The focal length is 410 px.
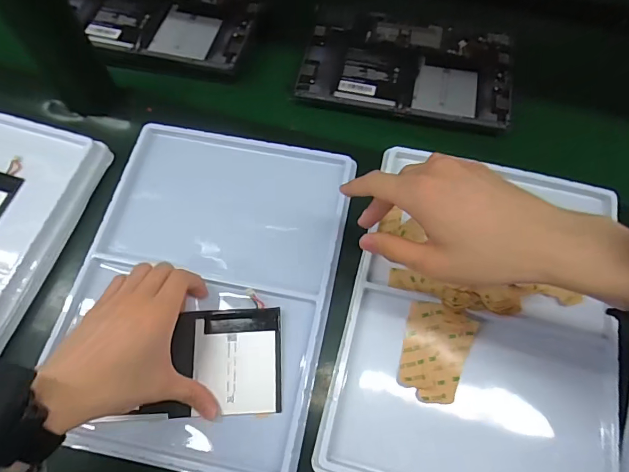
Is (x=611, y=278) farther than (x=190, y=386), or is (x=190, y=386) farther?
(x=190, y=386)

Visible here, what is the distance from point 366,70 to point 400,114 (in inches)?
3.24

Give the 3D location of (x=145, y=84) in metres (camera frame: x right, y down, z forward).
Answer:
(-0.196, -0.176, 0.488)

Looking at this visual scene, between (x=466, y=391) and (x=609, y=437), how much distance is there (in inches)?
4.63

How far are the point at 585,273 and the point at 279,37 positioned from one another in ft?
1.493

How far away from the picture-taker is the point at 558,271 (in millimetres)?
234

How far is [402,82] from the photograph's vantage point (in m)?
0.506

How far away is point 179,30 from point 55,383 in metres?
0.448

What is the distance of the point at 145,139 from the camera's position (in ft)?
1.515

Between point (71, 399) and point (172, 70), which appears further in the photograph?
point (172, 70)

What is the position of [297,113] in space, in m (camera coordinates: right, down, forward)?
(-0.019, -0.147, 0.500)

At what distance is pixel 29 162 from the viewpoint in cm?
44.9

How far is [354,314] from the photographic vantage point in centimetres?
38.2

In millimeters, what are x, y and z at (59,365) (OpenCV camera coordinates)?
(-167, 85, 274)

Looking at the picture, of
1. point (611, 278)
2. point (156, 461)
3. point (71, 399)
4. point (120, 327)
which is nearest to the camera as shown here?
point (611, 278)

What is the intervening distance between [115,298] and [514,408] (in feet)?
1.136

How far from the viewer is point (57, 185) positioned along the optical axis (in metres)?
0.442

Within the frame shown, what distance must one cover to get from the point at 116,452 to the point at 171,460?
46mm

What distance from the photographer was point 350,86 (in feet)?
1.656

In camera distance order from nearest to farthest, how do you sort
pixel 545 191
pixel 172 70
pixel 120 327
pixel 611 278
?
pixel 611 278 → pixel 120 327 → pixel 545 191 → pixel 172 70

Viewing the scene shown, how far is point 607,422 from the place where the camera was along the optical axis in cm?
33.6

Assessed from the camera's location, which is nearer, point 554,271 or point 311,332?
point 554,271

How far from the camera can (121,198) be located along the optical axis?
43.8 cm
